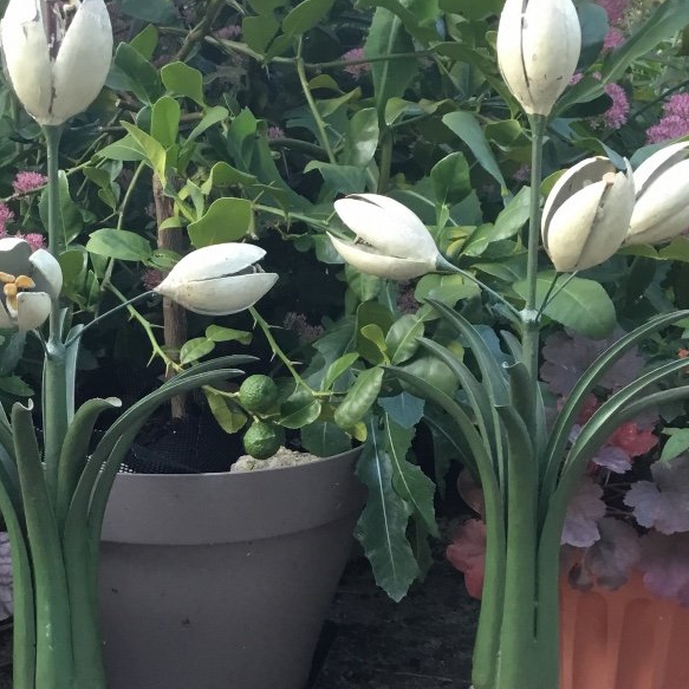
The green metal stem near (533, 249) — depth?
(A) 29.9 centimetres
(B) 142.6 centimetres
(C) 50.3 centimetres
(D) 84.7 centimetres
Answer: (D) 84.7 centimetres
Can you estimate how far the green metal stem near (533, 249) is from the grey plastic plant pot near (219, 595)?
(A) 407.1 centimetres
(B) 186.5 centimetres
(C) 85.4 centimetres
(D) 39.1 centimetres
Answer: (D) 39.1 centimetres
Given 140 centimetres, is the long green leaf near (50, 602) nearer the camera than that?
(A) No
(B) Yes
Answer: (B) Yes
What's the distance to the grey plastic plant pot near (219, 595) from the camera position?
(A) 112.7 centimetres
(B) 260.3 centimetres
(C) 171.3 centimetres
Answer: (A) 112.7 centimetres
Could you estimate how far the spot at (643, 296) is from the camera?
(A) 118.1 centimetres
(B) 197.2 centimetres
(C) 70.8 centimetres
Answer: (A) 118.1 centimetres
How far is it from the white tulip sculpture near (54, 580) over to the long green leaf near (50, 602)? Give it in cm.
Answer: 1.1 centimetres
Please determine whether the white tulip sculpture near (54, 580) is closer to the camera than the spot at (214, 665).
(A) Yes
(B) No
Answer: (A) Yes
